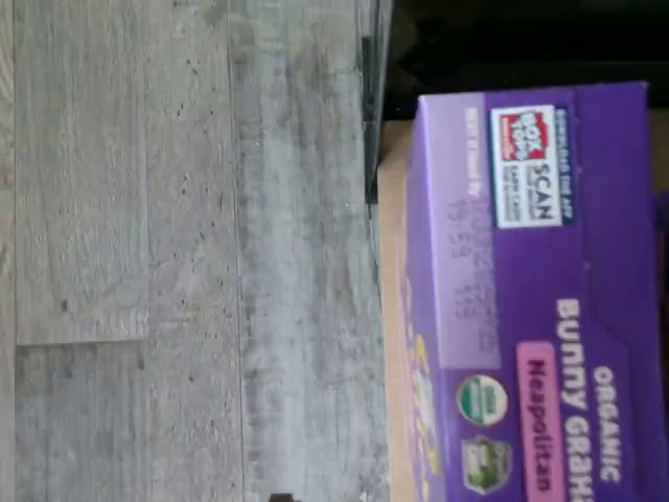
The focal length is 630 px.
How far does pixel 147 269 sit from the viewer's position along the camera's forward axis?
1.325 ft

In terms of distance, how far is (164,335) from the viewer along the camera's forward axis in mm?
400

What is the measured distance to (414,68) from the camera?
284 mm

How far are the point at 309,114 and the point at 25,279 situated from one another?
211 millimetres

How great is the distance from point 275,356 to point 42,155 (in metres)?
0.200

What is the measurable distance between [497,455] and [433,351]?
2.5cm

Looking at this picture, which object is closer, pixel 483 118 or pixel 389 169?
pixel 483 118

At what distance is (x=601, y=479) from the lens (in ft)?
0.406

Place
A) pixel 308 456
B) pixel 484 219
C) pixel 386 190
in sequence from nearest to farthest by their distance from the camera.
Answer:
pixel 484 219
pixel 386 190
pixel 308 456

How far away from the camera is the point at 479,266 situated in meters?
0.129

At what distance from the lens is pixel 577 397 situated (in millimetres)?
125

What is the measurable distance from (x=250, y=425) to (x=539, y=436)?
29.4 cm

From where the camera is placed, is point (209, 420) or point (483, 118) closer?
point (483, 118)

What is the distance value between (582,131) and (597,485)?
71mm

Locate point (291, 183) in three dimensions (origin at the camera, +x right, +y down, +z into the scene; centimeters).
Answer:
(-3.4, -5.1, 40.9)

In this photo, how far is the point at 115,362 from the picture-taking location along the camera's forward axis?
39.9cm

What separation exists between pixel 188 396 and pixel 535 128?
0.319 m

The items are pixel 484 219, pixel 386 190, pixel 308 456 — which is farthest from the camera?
pixel 308 456

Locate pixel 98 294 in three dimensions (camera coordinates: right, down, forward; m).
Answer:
(-0.156, 0.020, 0.403)

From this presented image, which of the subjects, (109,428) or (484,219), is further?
(109,428)

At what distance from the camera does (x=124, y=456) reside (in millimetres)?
393

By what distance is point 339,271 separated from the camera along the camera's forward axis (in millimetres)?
404

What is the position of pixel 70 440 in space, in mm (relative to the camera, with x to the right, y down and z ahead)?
(-170, 111, 395)
